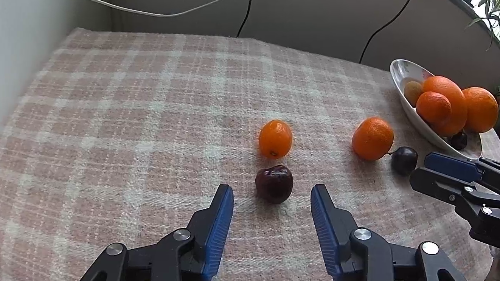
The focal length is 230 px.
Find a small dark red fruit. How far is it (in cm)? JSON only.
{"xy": [273, 182], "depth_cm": 13.8}
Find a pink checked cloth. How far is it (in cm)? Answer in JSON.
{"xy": [124, 136], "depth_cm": 14.4}
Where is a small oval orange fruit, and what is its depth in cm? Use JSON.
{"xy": [374, 136], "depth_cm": 17.1}
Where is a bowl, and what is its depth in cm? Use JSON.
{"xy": [404, 71], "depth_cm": 28.8}
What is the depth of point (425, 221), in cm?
16.4
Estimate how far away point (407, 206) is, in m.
0.170
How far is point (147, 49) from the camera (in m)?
0.210
